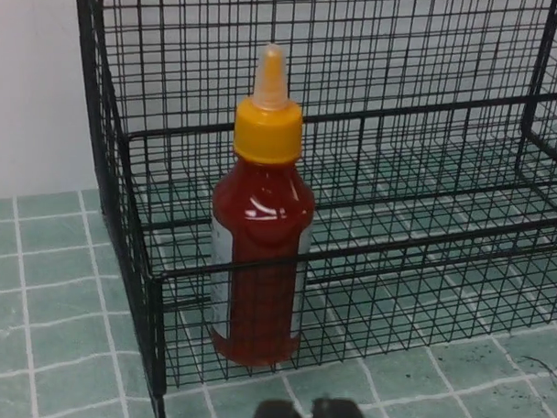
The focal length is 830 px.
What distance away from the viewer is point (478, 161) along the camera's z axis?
2.366ft

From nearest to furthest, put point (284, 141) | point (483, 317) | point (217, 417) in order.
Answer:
point (284, 141)
point (217, 417)
point (483, 317)

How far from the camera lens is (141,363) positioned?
19.54 inches

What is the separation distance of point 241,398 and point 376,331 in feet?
0.342

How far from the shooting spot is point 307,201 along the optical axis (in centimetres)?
40.1

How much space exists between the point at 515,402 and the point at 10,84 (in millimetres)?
404

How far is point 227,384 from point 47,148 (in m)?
0.254

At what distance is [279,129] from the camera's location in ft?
1.234

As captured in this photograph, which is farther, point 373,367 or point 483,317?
point 483,317

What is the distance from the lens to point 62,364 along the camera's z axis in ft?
1.618

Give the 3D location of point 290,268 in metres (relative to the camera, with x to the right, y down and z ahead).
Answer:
(0.006, 0.029, 0.407)

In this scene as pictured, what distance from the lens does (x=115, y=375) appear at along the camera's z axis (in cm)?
48.7

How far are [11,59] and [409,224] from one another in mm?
314

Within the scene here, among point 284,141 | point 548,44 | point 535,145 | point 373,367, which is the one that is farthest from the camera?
point 535,145

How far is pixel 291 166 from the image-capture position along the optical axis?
0.394m

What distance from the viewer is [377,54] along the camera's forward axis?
2.170ft

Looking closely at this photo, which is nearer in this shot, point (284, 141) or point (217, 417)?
point (284, 141)

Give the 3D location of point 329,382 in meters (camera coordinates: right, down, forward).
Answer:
(0.030, 0.104, 0.489)

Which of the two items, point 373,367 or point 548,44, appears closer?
point 373,367

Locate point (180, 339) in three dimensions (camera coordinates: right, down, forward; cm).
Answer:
(-6.2, 8.2, 51.6)

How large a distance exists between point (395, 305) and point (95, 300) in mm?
198

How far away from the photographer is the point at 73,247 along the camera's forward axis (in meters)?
0.590
